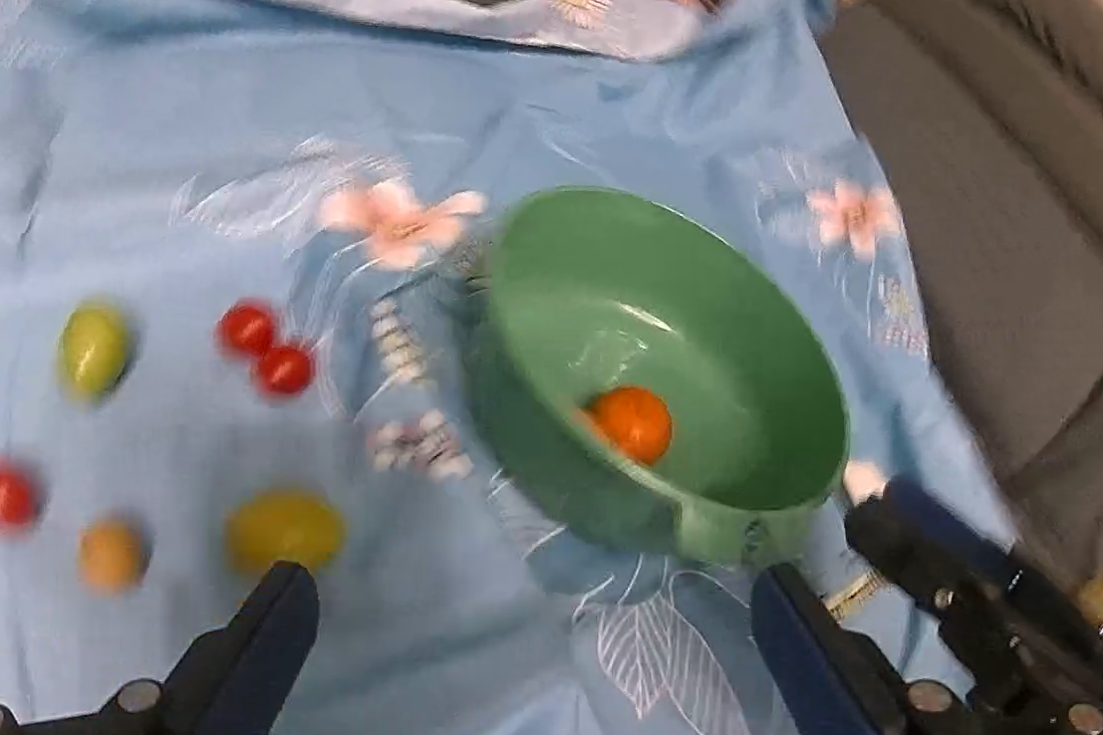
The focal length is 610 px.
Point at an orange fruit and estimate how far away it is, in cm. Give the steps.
Position in the image: (631, 417)
Edges: (600, 396), (669, 444)
Apparent span = sqrt((669 - 600)**2 + (444 - 396)**2) = 84 px
Actual span ~ 4.2 cm
Distance from the camera = focal length * actual span / apparent span = 610 * 4.2 / 84 = 30.5 cm
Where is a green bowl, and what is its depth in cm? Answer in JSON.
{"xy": [609, 292], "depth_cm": 37.1}
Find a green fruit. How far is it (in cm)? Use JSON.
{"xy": [94, 346], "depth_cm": 20.4}
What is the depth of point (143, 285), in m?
0.25
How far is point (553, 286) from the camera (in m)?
0.35
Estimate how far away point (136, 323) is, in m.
0.24
